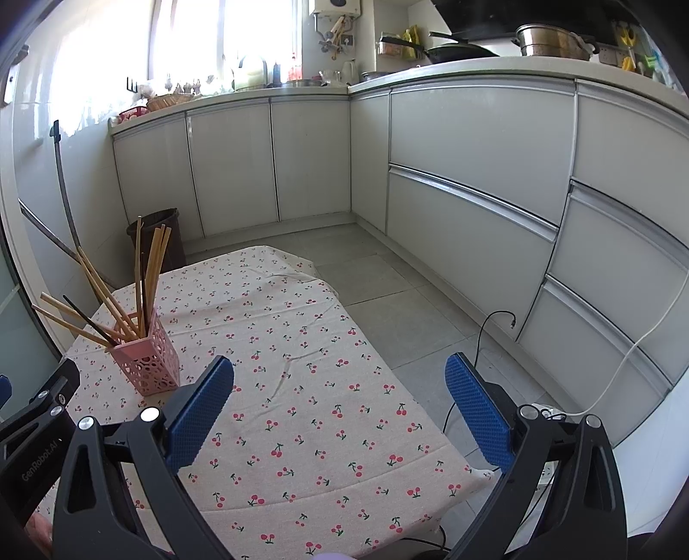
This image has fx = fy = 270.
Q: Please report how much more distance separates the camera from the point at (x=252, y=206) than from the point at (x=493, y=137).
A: about 74.1 cm
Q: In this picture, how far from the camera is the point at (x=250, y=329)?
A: about 41.1 cm
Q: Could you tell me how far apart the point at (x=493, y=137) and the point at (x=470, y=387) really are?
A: about 65.1 cm
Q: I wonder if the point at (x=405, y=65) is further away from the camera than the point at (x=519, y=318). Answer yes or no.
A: yes
